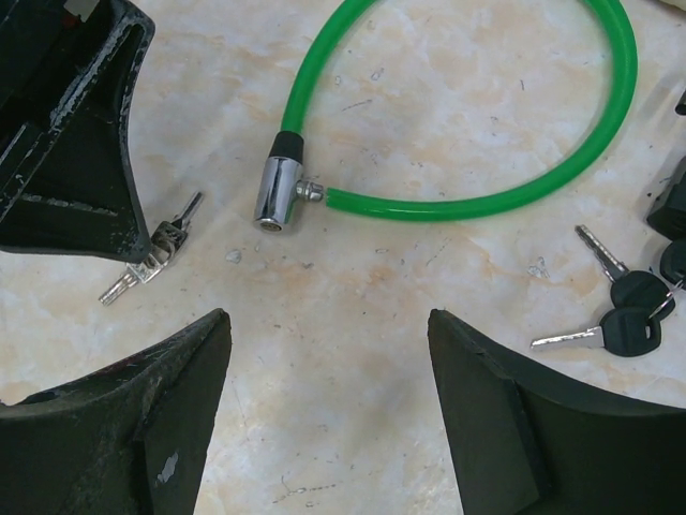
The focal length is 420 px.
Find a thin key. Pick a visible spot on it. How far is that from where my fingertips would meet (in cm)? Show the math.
Where the fingertips would meet: at (332, 318), depth ≈ 14.9 cm
Thin key: at (615, 268), depth ≈ 22.9 cm
Ahead = object depth − fingertip depth = 22.9 − 14.9 = 8.0 cm
Right of the fingertips ≈ 15.4 cm
Down from the fingertips ≈ -1.6 cm
Straight-line distance = √(ahead² + right² + down²) = √(8.0² + 15.4² + (-1.6)²) = 17.4 cm
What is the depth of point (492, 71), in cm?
26.5
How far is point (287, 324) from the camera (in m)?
0.233
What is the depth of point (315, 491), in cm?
21.2
